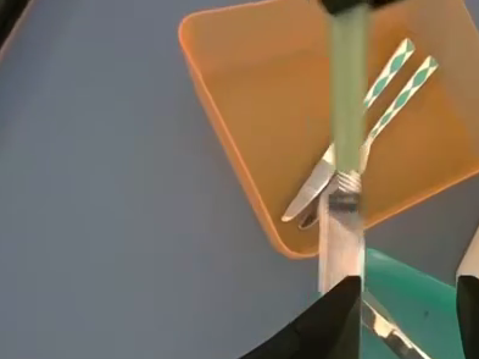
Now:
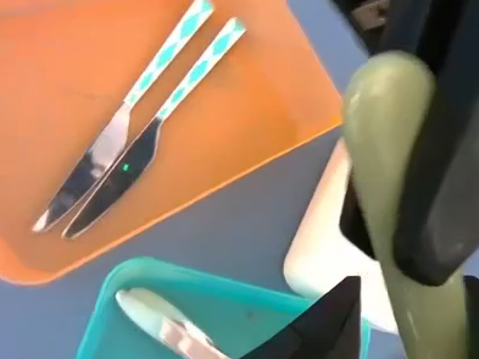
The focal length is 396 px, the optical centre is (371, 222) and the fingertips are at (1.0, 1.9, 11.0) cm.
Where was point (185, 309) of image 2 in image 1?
[382, 301]
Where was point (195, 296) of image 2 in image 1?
[392, 289]
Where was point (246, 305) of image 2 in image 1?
[426, 305]
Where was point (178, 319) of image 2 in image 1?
[378, 308]
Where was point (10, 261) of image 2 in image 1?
[276, 240]
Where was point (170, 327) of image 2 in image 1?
[372, 314]
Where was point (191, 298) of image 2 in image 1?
[389, 291]
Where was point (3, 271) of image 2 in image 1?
[278, 245]
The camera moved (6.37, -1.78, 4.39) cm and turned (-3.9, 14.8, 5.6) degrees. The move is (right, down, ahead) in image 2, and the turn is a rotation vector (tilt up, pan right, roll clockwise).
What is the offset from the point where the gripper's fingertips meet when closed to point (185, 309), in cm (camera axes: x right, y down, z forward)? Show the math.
In image 1: (382, 301)
Lens distortion: small
With the camera's turn undone = (382, 301) rotated by (3.9, -14.8, -5.6) degrees = (285, 278)
Parallax in x = 285 − 185 = 100 px
Pixels from centre = 285 − 371 = -86 px
Depth = (focal length × move right − pixels from centre × move ahead) ÷ parallax = (396 × 6.37 − (-86) × 4.39) ÷ 100 = (2522.52 − (-377.54)) ÷ 100 = 2900.06 ÷ 100 = 29.0 cm
Right of the camera = (x − centre x) × depth ÷ focal length = (185 − 371) × 29.0 ÷ 396 = -13.6 cm
Down from the camera = (y − centre y) × depth ÷ focal length = (309 − 222) × 29.0 ÷ 396 = 6.4 cm
From the fingertips = (right, down, depth) − fingertips = (-13.6, 6.4, 29.0) − (1.0, 1.9, 11.0) = (-14.6, 4.5, 18.0) cm
Would the fingertips close on that exact spot? no
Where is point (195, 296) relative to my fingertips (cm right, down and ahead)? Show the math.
In image 1: (392, 289)
Lens distortion: small
With the camera's turn undone = (392, 289) rotated by (3.9, -14.8, -5.6) degrees = (294, 265)
Parallax in x = 294 − 195 = 99 px
Pixels from centre = 294 − 371 = -77 px
Depth = (focal length × move right − pixels from centre × move ahead) ÷ parallax = (396 × 6.37 − (-77) × 4.39) ÷ 99 = (2522.52 − (-338.03)) ÷ 99 = 2860.55 ÷ 99 = 28.9 cm
Right of the camera ≈ -13.0 cm
Down from the camera ≈ 5.4 cm
From the fingertips = (right, down, depth) − fingertips = (-13.0, 5.4, 28.9) − (1.0, 1.9, 11.0) = (-14.0, 3.5, 17.9) cm
Would the fingertips close on that exact spot? no
